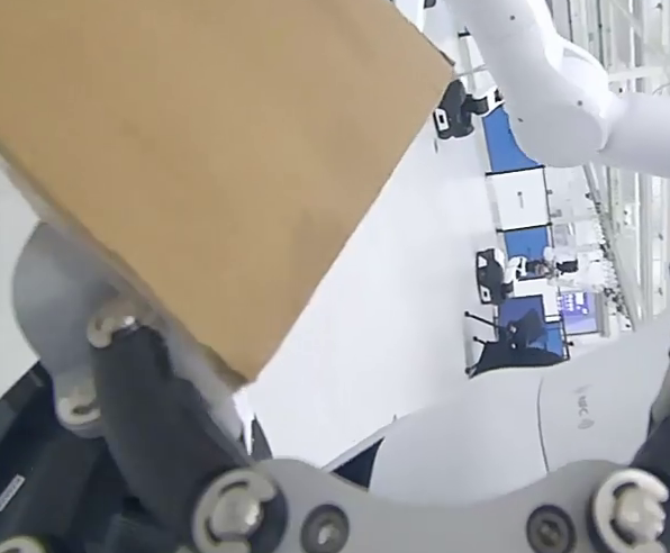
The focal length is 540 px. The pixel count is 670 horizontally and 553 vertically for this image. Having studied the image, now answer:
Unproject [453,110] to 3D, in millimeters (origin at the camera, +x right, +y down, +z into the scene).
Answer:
(1059, -1484, 4653)

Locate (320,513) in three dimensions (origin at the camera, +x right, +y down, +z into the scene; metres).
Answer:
(-0.001, 0.028, 0.073)

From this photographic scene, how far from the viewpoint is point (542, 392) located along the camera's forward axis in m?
0.471

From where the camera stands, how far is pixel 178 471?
0.077m

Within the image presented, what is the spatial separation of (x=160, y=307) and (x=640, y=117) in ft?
1.835

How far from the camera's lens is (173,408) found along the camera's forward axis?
0.083 metres

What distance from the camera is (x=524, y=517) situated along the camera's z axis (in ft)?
0.215

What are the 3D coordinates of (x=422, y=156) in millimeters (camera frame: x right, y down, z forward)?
(698, -957, 4276)

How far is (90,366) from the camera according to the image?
3.69 inches

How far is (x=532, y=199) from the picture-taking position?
6816 mm

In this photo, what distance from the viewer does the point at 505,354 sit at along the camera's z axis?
16.565ft

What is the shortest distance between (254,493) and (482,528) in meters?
0.027

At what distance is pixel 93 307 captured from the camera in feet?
0.302

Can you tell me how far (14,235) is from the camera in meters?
0.307
